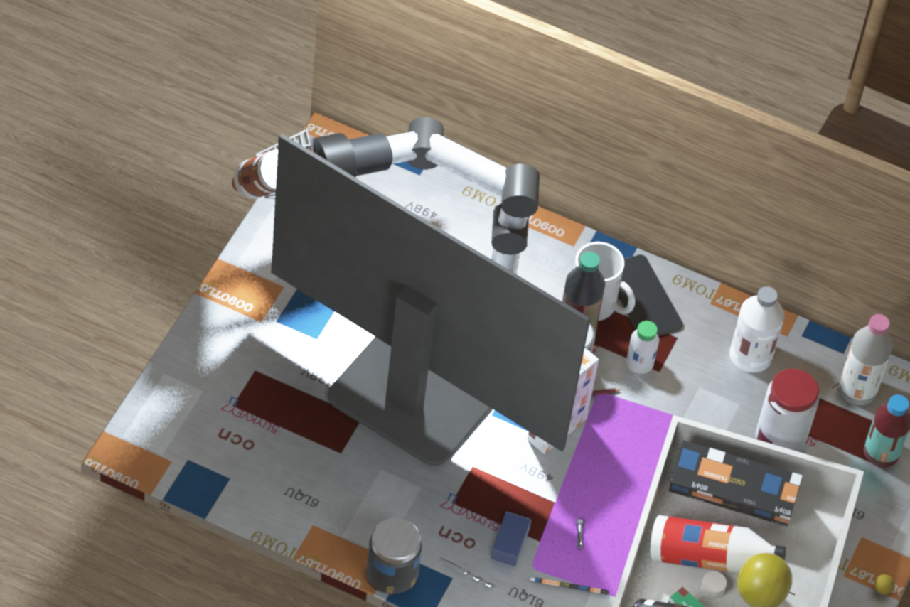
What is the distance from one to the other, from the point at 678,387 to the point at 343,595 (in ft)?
3.445

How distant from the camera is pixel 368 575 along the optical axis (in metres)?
4.635

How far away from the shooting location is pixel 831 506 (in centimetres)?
478.8

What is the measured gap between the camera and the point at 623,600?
4659 millimetres

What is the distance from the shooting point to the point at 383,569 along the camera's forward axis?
4584 mm

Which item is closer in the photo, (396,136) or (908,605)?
(396,136)

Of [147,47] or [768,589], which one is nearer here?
[768,589]

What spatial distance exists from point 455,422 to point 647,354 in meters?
0.320

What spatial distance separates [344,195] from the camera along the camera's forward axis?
179.74 inches

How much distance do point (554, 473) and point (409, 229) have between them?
0.503m

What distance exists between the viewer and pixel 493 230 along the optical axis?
4.807 meters

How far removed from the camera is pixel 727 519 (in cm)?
475.9

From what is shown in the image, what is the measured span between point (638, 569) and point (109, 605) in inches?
51.92

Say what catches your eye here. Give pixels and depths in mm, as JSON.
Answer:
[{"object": "bottle", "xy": [888, 432], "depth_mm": 4768}, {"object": "block", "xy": [510, 539], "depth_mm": 4678}]

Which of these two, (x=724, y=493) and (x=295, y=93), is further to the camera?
(x=295, y=93)

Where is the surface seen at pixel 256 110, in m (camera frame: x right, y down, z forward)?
(-0.403, -0.391, 6.351)

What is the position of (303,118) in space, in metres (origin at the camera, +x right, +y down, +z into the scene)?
(-0.308, -0.375, 6.349)

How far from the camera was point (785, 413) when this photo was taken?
15.533 feet
